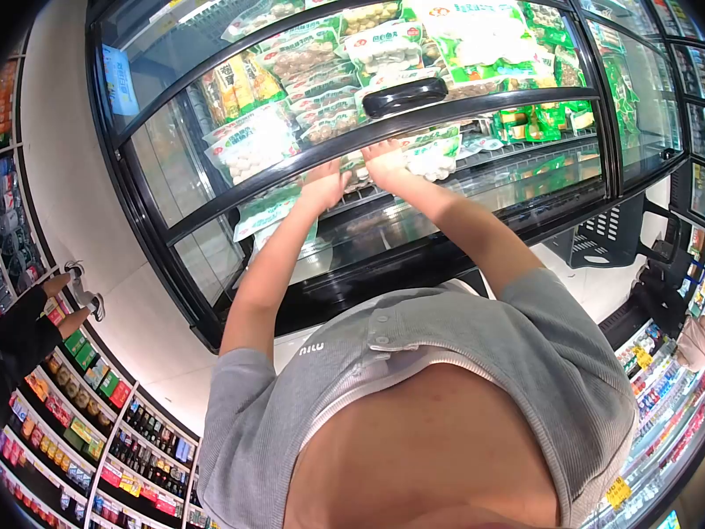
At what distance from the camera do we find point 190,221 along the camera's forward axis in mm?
375

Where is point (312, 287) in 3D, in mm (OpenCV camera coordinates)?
(-67, 38, 448)

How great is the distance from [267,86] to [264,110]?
0.388 feet

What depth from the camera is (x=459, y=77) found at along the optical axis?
0.283 metres

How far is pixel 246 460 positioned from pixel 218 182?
0.623 m

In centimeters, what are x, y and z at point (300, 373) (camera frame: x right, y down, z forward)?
(-4.6, 9.4, 21.9)

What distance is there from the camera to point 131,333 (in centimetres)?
145.4

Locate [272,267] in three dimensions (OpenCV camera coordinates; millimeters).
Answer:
(-110, 3, 361)

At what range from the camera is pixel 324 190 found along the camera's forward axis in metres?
0.468

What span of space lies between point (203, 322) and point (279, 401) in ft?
1.030

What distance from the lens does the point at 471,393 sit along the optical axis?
152mm

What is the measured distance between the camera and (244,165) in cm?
57.6

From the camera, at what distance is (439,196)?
37.4cm

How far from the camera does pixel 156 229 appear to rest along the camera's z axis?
1.208ft

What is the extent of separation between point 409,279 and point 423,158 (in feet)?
1.041

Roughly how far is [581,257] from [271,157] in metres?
1.216

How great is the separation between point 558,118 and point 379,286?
2.615 feet

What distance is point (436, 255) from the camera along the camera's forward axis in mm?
409
